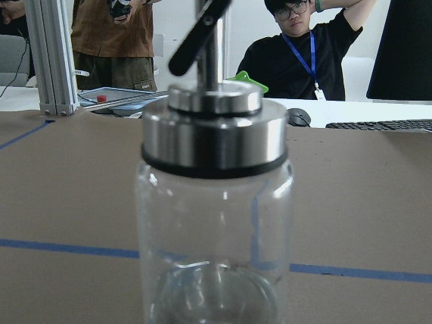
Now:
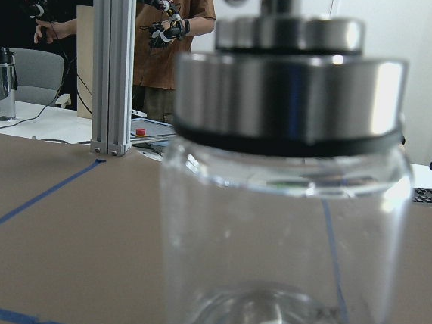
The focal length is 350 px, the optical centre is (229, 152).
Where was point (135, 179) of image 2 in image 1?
[82, 132]
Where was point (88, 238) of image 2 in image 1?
[29, 179]
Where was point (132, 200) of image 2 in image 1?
[76, 149]
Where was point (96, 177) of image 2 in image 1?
[44, 134]
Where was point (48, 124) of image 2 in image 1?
[13, 102]
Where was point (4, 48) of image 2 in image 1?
out of view
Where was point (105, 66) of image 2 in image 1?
[40, 28]
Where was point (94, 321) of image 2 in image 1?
[24, 234]
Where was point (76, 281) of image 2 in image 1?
[12, 209]
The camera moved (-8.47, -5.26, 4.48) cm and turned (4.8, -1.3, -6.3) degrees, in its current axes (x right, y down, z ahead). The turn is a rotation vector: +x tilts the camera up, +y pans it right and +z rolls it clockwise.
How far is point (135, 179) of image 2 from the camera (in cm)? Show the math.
Match in image 1: (82, 132)
Lens distortion: small
Corrected for the turn = (82, 132) rotated by (-4.8, 1.3, 6.3) degrees = (93, 146)
Shift in x = 93 − 135 = -42 px
Pixels from centre = 93 − 229 = -136 px
Depth = (focal length × move right − pixels from centre × move ahead) / shift = (350 × (-8.47) − (-136) × 4.48) / (-42) = (-2964.5 − (-609.28)) / (-42) = -2355.22 / (-42) = 56.1 cm
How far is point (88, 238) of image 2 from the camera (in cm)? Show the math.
Match in image 1: (29, 179)
Lens distortion: small
Corrected for the turn = (29, 179) rotated by (-4.8, 1.3, 6.3) degrees = (35, 186)
Shift in x = 35 − 88 = -53 px
Pixels from centre = 35 − 229 = -194 px
Depth = (focal length × move right − pixels from centre × move ahead) / shift = (350 × (-8.47) − (-194) × 4.48) / (-53) = (-2964.5 − (-869.12)) / (-53) = -2095.38 / (-53) = 39.5 cm
